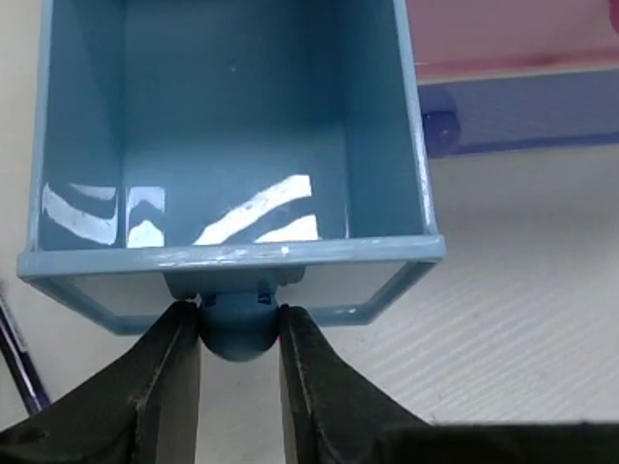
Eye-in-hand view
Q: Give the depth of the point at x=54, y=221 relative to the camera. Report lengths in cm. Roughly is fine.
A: 12 centimetres
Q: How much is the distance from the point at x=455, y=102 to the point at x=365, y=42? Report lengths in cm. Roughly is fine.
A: 9 centimetres
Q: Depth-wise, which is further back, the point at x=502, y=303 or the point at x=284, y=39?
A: the point at x=502, y=303
